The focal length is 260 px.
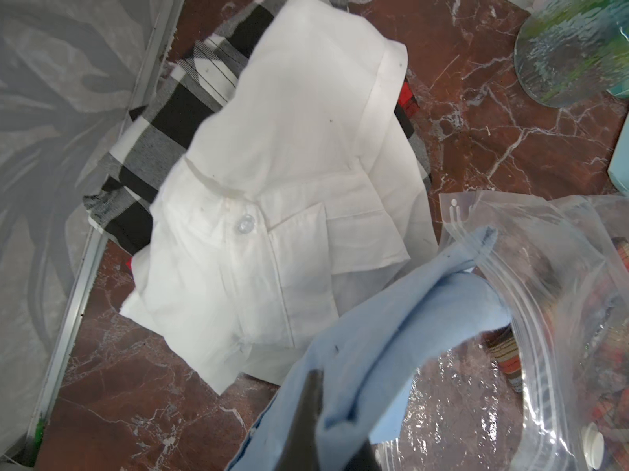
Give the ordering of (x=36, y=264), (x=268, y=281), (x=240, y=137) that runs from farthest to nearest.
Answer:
1. (x=36, y=264)
2. (x=268, y=281)
3. (x=240, y=137)

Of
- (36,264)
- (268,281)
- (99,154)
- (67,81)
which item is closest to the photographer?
(268,281)

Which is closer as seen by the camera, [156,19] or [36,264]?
[36,264]

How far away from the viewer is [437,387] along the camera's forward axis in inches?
13.65

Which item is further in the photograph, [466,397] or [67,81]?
[466,397]

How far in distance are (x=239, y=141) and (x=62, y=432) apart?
1.271 ft

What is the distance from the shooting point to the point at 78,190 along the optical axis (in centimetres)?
32.2

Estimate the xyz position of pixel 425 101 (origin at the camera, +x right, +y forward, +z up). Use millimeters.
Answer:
(143, 329, 161)

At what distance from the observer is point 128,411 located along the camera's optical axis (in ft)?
1.05

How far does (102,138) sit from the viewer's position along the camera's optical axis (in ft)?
1.08

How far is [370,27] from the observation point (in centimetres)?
19.8

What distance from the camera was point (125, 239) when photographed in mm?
243

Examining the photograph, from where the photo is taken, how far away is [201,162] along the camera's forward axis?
15.3 cm

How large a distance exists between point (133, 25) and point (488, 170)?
0.47 meters

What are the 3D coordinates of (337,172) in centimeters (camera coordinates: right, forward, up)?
(1.8, 20.2, 4.5)

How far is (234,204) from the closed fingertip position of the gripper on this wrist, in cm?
11.0

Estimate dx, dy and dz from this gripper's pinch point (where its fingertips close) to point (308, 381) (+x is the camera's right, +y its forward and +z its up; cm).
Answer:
(-0.7, -0.9, 0.5)

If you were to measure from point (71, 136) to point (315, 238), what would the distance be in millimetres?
290

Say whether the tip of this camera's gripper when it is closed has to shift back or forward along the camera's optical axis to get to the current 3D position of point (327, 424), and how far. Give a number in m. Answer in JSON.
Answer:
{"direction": "back", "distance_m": 0.027}

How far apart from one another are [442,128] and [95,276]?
1.463 feet

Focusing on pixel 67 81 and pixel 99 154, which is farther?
pixel 99 154

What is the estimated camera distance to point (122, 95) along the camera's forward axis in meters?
0.34

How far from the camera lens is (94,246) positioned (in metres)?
0.35

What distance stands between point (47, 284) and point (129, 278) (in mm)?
97

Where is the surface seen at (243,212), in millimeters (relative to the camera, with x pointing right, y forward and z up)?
(-44, 168, 13)

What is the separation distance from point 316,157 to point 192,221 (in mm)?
91

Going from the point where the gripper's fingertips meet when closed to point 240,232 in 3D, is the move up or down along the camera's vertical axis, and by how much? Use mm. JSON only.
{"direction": "up", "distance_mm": 52}
